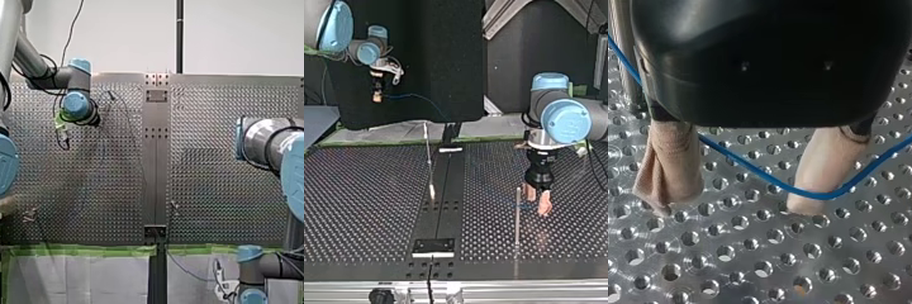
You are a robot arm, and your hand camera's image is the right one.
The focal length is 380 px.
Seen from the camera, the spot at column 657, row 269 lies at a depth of 0.182 m.
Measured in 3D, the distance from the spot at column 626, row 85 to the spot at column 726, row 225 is 0.114 m.
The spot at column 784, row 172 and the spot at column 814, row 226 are 0.039 m apart.
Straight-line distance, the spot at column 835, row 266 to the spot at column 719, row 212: 0.066 m.
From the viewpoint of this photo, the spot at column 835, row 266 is 0.195 m away.
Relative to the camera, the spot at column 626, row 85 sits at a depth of 0.244 m.
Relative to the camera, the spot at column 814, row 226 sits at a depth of 0.210 m.
